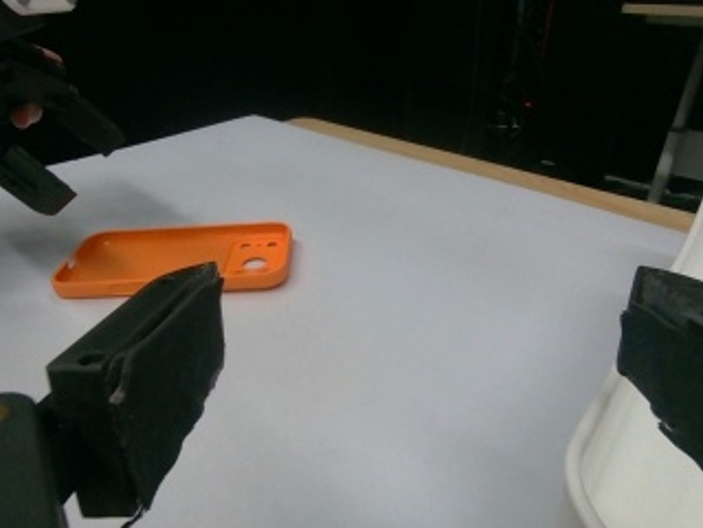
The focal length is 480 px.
Figure out the depth difference between pixel (x=154, y=42) and the closer pixel (x=699, y=447)
Roughly is fine. Tell me briefly.
=> With pixel (x=699, y=447) set to zero depth, pixel (x=154, y=42) sits at 1.07 m.
Figure out the depth difference between pixel (x=598, y=152) and the closer pixel (x=284, y=203)
Roughly is fine. Tell me briefly.
=> With pixel (x=284, y=203) set to zero depth, pixel (x=598, y=152) sits at 1.22 m.
Figure out the depth difference between pixel (x=526, y=135) and the closer pixel (x=554, y=210)
Roughly is fine. Tell me briefly.
=> With pixel (x=554, y=210) set to zero depth, pixel (x=526, y=135) sits at 1.56 m.
Estimate depth: pixel (x=523, y=49). Roughly is fine. Tell me briefly.
=> Measured from the camera, pixel (x=523, y=49) is 1.90 m away.
Using depth, how far is pixel (x=523, y=49) from pixel (x=526, y=135)? Roughly is fine. Tell me briefly.
=> The distance from pixel (x=523, y=49) to pixel (x=526, y=135) is 0.34 m.
Between pixel (x=598, y=152) and pixel (x=284, y=203), what's the distance? Roughly is fine. Tell me briefly.
=> The Euclidean distance from pixel (x=598, y=152) to pixel (x=284, y=203) measures 1.58 m.
Distance of pixel (x=699, y=447) relative to pixel (x=154, y=42)? Roughly is fine. Tell me briefly.
=> Measured in 3D, the distance from pixel (x=154, y=42) to pixel (x=699, y=447) is 1.31 m.
